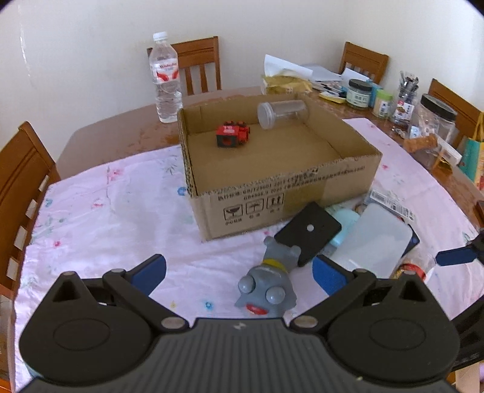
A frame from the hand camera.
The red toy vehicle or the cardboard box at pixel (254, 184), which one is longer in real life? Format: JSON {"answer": "cardboard box"}
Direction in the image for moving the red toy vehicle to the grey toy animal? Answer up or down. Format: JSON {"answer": "down"}
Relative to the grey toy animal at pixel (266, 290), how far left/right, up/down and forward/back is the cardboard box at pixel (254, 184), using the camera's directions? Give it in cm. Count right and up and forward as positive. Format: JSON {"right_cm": -0.9, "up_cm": 9.4, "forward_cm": 3.2}
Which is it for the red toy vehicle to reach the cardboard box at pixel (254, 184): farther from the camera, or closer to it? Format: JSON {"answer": "closer"}
